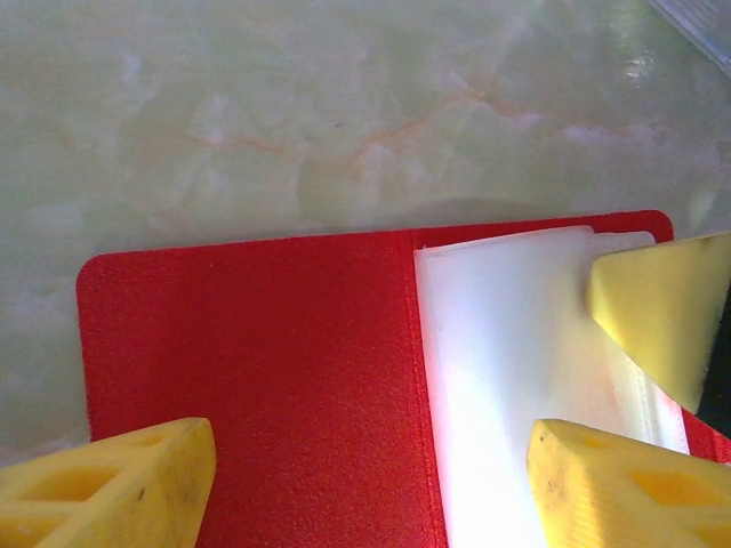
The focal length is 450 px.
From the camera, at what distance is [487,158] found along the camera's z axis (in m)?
0.125

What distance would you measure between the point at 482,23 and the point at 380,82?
0.125 ft

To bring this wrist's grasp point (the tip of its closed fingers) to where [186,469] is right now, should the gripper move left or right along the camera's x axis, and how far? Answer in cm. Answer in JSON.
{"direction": "left", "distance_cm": 3.4}

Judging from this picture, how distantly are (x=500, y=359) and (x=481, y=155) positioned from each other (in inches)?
2.18

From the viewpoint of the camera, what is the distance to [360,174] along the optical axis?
11.3 centimetres

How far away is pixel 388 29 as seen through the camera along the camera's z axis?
0.119m

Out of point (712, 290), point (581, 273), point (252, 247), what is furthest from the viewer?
point (581, 273)

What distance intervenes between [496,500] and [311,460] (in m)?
0.050

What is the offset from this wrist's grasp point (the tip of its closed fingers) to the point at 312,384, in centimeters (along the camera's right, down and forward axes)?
(-1.3, -0.4, 0.9)

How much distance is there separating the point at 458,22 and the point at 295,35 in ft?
0.155

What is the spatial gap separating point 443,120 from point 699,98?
0.099m

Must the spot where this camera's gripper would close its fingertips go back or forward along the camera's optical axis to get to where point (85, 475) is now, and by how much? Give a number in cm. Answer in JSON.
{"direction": "back", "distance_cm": 2.4}

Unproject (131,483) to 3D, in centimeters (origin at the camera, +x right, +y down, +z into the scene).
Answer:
(-3.4, 3.0, 6.4)

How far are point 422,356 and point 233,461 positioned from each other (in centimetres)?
5.0

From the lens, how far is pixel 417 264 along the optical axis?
114 millimetres

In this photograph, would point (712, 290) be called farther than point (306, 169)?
No

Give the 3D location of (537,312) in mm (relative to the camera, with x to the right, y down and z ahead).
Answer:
(45, 10, 118)

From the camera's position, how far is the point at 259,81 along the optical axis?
0.107 m

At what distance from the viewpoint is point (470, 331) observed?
0.374 feet

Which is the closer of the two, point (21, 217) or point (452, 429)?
point (21, 217)

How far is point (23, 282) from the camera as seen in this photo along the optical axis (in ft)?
0.296

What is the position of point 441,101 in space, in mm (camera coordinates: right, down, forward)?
(21, -47, 122)

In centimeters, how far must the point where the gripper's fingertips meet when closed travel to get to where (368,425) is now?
1.4

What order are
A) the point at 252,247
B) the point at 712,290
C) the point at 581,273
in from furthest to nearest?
1. the point at 581,273
2. the point at 252,247
3. the point at 712,290

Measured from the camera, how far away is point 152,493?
6.9 centimetres

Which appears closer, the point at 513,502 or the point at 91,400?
the point at 91,400

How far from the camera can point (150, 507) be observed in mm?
68
